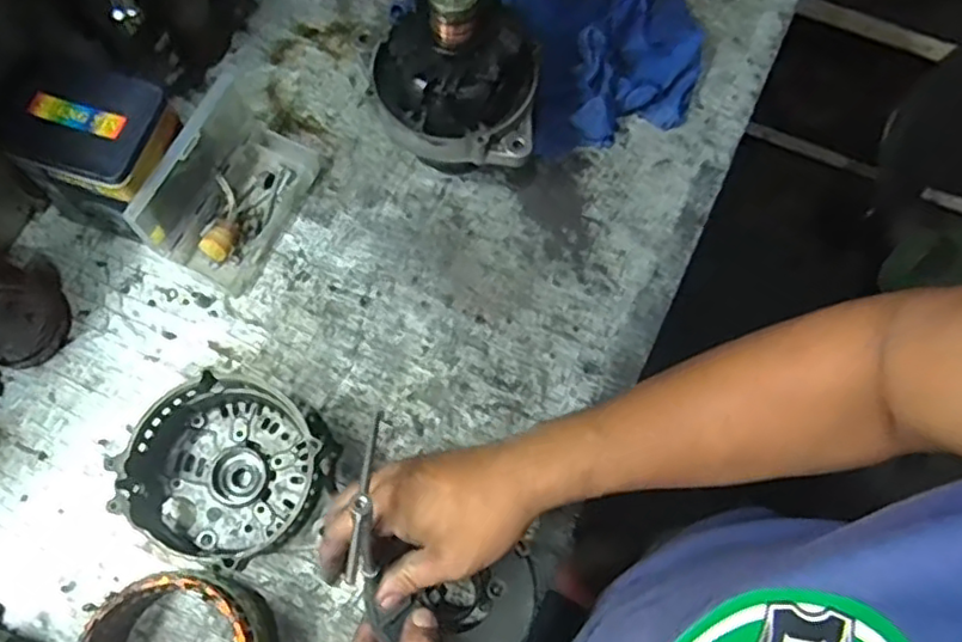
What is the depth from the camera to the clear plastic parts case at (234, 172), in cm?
63.9
